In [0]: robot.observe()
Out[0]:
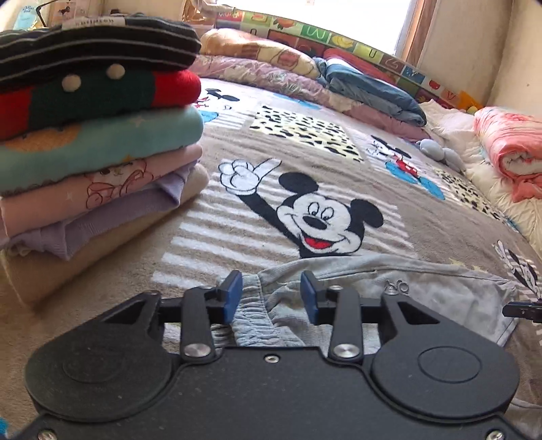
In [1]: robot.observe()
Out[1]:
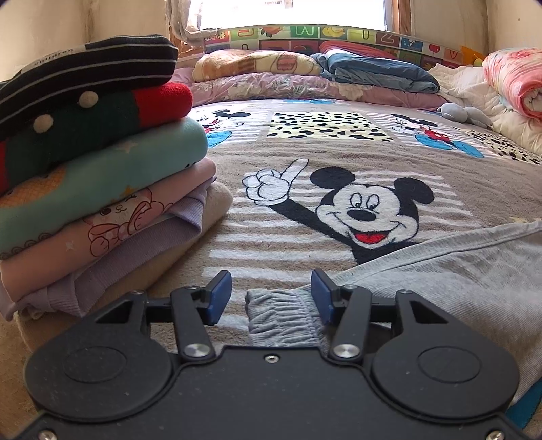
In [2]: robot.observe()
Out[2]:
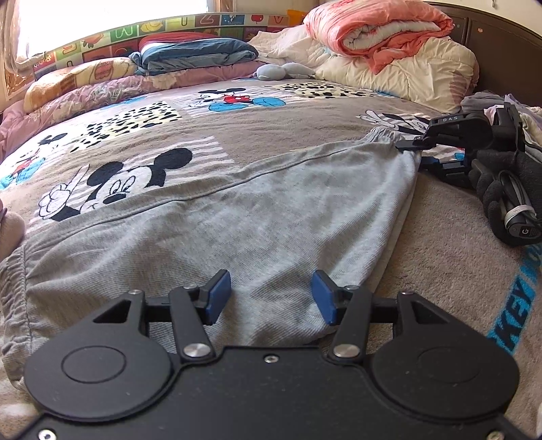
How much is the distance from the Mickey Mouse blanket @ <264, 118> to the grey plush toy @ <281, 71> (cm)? 63.6
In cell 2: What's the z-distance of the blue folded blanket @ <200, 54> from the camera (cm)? 94.1
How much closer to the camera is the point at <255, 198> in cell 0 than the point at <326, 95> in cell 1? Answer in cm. 61.7
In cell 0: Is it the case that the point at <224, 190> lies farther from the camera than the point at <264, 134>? no
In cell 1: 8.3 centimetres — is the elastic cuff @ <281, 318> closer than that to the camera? no
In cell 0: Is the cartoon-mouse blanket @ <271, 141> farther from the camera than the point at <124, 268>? yes
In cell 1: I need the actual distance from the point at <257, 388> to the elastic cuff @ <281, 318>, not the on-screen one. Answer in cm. 8.8
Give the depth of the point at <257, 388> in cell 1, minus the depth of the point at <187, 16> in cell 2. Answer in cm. -103.3
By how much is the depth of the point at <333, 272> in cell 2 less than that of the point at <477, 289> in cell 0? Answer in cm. 11.7
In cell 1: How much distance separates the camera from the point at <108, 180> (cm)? 14.2
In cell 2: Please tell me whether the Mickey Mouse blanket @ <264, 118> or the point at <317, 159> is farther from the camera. Mickey Mouse blanket @ <264, 118>
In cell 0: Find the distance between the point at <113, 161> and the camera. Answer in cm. 16.7
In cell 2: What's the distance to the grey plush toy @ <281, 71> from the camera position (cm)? 91.8
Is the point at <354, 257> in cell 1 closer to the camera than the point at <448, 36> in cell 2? yes
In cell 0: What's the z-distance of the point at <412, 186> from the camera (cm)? 51.1
